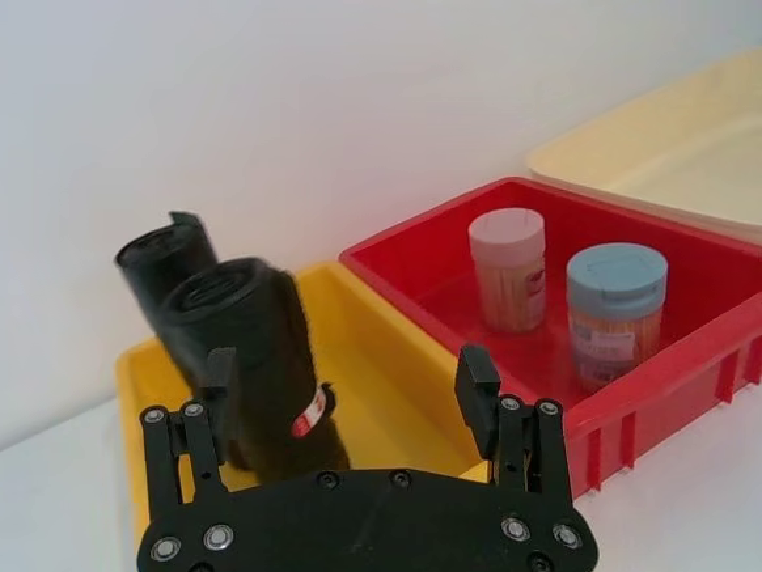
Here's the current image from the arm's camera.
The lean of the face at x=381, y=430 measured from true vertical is 90°.
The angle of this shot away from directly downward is 59°.
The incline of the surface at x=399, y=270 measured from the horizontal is 89°.
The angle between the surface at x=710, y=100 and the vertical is 5°.
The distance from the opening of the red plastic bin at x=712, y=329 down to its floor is 0.07 m.
